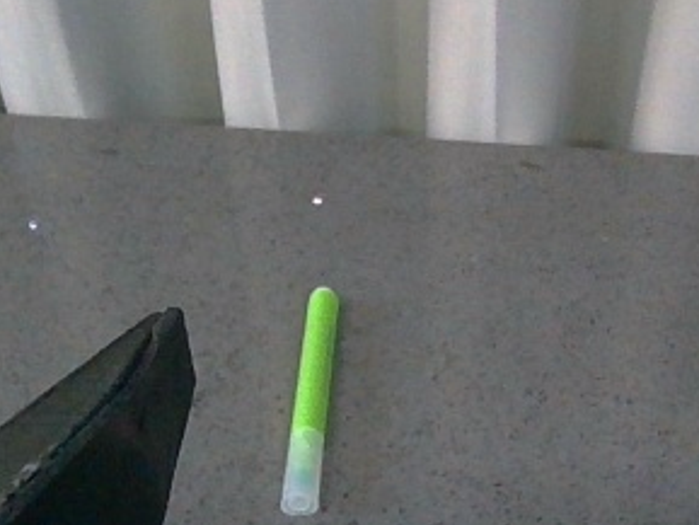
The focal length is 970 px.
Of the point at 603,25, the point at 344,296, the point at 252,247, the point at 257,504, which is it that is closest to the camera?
the point at 257,504

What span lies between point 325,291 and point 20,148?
275 mm

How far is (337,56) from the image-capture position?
66.5 centimetres

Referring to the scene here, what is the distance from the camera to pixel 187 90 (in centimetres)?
73.0

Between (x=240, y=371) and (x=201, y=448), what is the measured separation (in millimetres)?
50

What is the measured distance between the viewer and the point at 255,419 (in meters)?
0.47

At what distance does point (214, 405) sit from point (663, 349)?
9.01 inches

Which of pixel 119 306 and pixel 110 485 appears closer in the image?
pixel 110 485

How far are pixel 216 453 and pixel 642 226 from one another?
0.952 feet

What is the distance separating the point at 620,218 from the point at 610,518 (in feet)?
0.75

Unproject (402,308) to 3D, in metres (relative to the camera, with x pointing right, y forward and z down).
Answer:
(0.030, 0.532, 0.024)

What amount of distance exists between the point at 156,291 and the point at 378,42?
24.6 centimetres

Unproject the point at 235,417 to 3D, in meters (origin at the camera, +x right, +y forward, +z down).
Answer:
(-0.052, 0.475, 0.071)

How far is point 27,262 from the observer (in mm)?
578

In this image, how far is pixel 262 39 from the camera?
0.63m

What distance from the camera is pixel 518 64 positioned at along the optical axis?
0.62 m

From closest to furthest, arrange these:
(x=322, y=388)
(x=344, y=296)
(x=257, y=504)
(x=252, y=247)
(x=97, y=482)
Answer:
(x=97, y=482) → (x=257, y=504) → (x=322, y=388) → (x=344, y=296) → (x=252, y=247)

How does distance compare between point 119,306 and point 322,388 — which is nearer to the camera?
point 322,388

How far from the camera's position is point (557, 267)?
0.55 meters

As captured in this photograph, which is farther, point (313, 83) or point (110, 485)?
point (313, 83)

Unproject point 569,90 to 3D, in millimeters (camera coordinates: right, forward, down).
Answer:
(153, 653, -119)

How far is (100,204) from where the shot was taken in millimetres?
622

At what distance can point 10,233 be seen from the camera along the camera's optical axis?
0.60m
